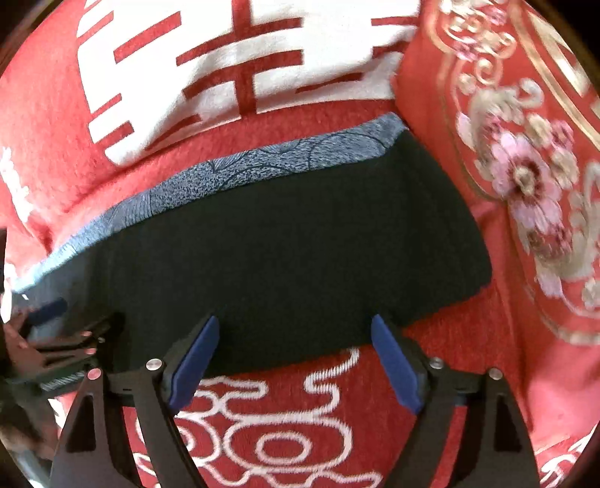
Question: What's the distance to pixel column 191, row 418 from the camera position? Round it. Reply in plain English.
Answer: The range from the camera to pixel column 191, row 418 is 12 centimeters.

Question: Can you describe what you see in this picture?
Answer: A folded black garment with a blue-grey band along one edge lies on red patterned fabric, with dark gripper fingers with blue pads reaching in from the bottom.

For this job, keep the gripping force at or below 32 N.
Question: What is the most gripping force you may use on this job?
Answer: The most gripping force I may use is 32 N.

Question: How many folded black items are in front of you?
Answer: Just one

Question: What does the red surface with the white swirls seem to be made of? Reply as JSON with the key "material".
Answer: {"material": "fabric"}

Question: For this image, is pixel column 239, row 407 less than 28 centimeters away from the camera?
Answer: Yes.

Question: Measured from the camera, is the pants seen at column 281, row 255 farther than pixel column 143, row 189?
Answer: No.

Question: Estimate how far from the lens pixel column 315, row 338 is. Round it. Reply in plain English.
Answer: Along the camera's viewing axis, pixel column 315, row 338 is 12 centimeters out.

